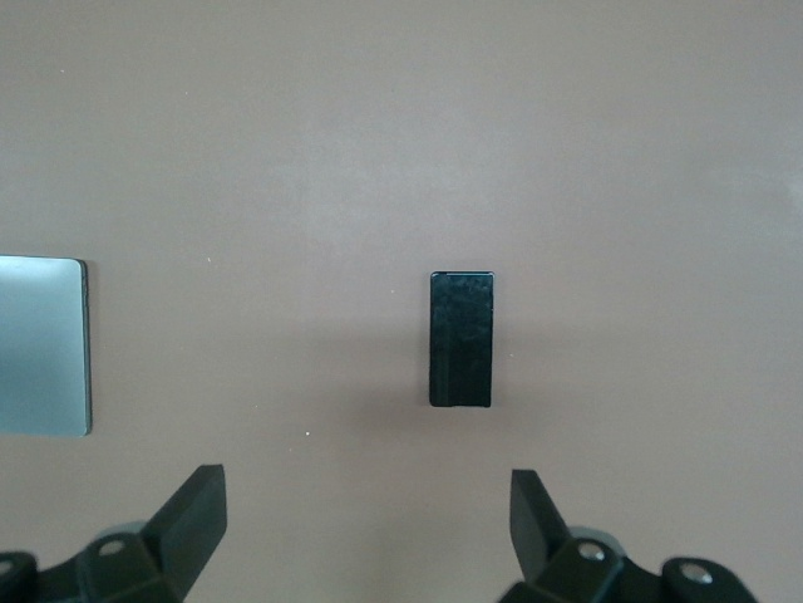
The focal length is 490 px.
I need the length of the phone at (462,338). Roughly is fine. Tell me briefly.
around 15 centimetres

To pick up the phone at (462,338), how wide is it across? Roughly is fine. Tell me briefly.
Looks like 7 centimetres.

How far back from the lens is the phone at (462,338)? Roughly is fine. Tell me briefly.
Estimated at 55 centimetres.

